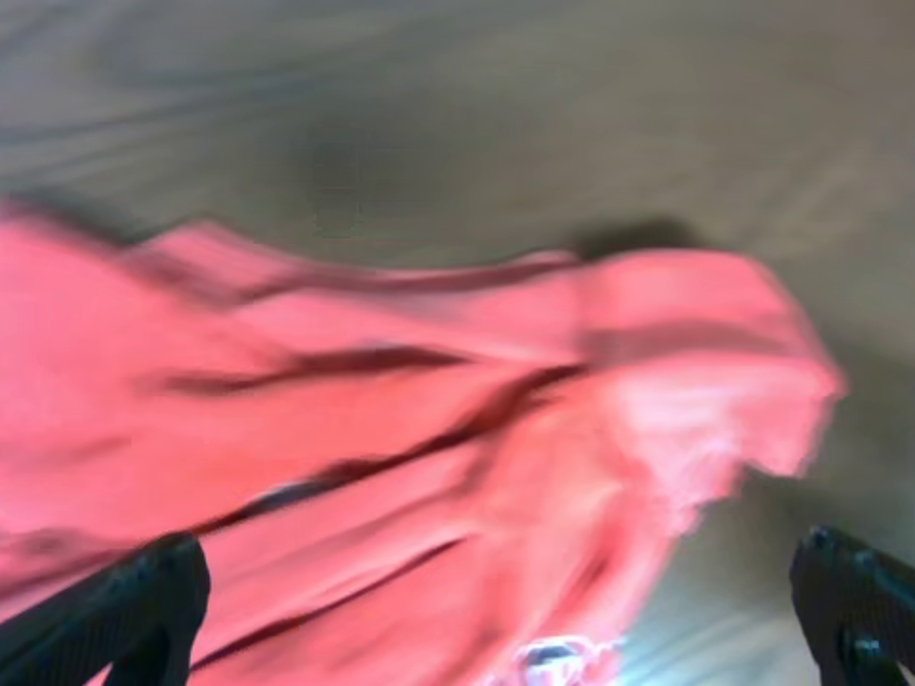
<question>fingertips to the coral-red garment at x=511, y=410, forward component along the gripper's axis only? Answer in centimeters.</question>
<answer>19.6 centimeters ahead.</answer>
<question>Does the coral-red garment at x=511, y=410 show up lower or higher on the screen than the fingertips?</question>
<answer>The coral-red garment at x=511, y=410 is higher in the photo.</answer>
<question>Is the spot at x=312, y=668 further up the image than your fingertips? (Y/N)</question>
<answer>N.</answer>
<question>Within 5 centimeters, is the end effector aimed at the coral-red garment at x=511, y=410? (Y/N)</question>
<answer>N</answer>
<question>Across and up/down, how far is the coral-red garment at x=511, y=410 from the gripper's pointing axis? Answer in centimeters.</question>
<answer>The gripper should go 0.5 centimeters right and 9.7 centimeters down.</answer>
